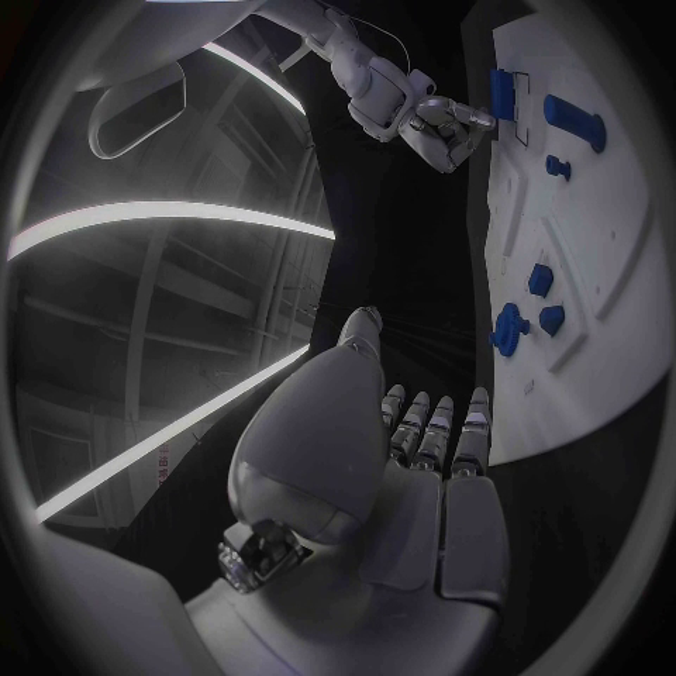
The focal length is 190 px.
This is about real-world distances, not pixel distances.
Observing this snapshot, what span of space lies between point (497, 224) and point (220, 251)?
103.26 inches

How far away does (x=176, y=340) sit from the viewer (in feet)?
5.734

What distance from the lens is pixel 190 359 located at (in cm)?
196.8

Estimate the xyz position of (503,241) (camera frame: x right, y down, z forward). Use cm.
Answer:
(23.1, -11.0, 20.1)

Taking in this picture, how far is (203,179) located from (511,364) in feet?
9.874

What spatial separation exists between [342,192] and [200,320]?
1.994 metres

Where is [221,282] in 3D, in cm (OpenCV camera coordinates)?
(-151.9, -56.8, 213.6)

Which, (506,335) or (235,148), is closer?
(506,335)

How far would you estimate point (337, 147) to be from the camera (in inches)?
48.37

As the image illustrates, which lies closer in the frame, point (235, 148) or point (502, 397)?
point (502, 397)

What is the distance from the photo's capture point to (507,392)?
18.8cm

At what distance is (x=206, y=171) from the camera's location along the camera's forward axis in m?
1.745

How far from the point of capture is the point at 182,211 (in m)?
1.075

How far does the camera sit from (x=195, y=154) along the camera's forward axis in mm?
1550

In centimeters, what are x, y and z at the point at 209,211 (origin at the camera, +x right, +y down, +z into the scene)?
(-109.6, -83.9, 124.4)

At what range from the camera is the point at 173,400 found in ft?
6.020

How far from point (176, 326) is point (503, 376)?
103.59 inches

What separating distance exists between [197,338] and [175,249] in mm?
896

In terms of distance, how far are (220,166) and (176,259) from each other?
117.7 cm

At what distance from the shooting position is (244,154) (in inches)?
81.30
